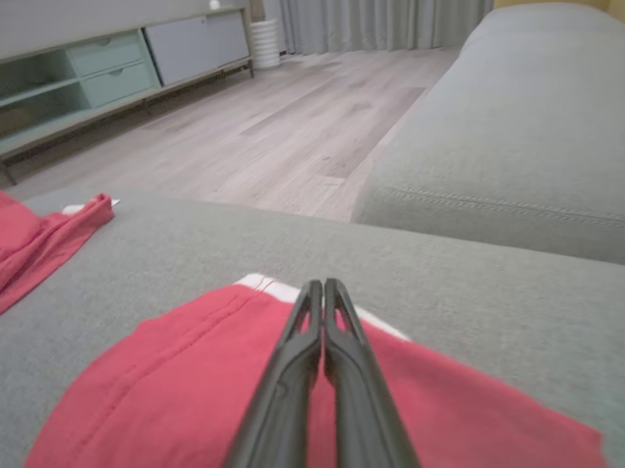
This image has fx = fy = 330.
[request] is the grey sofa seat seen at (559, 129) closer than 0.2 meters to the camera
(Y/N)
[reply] N.
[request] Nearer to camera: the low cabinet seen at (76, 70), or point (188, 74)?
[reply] The low cabinet seen at (76, 70).
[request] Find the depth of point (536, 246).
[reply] 33 centimeters.
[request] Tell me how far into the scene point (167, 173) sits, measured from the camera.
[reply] 142 centimeters.
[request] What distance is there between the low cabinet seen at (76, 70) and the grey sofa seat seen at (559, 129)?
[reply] 208 centimeters.
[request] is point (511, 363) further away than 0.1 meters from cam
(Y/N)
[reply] Y.
